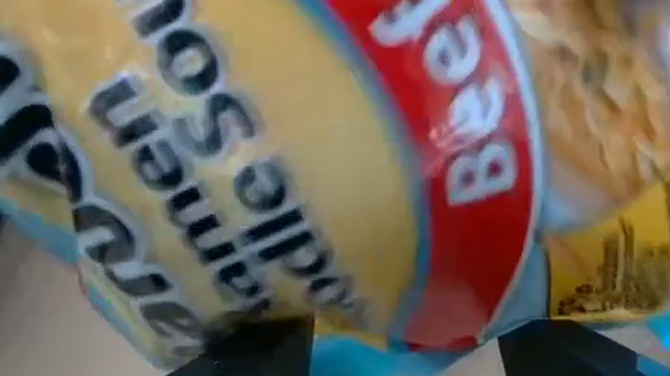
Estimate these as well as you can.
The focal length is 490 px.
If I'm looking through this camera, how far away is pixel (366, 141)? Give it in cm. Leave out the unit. 7.0
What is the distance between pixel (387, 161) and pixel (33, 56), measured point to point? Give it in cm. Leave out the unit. 5.0
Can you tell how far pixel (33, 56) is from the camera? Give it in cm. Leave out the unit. 6.7
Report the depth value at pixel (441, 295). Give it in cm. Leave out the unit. 8.0
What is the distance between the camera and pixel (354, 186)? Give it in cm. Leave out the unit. 7.3
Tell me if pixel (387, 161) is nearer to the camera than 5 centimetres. No.
